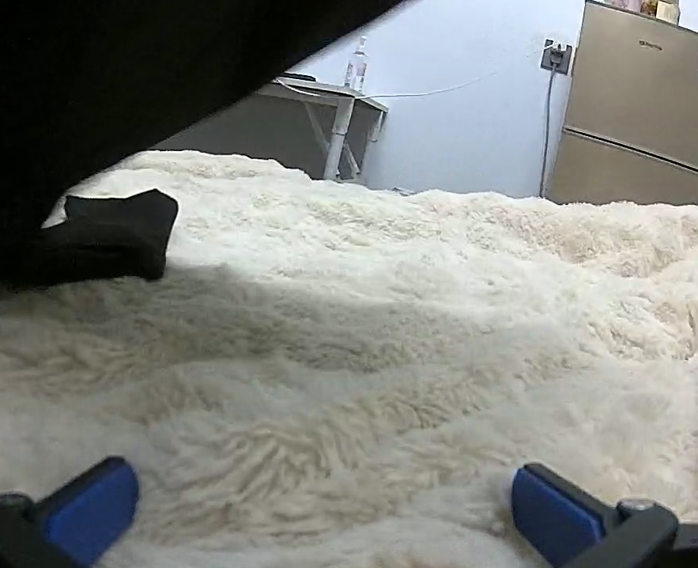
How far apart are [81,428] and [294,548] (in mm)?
70

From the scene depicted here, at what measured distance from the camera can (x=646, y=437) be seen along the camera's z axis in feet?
0.604

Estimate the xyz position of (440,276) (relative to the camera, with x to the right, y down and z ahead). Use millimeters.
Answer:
(59, -5, 374)

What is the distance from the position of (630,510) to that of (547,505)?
28mm

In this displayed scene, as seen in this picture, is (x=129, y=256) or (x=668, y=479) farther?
(x=129, y=256)

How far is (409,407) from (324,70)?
1.677 metres

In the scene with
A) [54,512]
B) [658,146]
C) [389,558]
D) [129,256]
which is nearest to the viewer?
[54,512]

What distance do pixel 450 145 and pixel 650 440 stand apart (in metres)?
1.574

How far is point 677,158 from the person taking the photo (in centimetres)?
117.0

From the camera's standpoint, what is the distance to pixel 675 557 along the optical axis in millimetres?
75

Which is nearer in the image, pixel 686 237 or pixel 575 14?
pixel 686 237

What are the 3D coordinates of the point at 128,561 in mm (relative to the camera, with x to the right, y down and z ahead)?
(-46, 57, 105)

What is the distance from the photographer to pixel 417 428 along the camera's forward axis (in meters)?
0.172

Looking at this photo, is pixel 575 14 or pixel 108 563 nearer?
pixel 108 563

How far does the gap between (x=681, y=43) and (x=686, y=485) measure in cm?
132.0

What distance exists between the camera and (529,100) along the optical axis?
160.3 centimetres

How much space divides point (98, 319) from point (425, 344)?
13.4 centimetres

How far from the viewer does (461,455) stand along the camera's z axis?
6.41 inches

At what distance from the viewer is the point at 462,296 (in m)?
0.339

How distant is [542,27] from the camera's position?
61.26 inches

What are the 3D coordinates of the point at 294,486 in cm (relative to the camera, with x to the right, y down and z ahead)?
(-1.4, 5.0, 13.9)

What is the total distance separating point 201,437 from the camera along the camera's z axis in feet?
0.496

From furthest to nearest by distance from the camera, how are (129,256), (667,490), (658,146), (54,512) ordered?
(658,146) > (129,256) > (667,490) > (54,512)
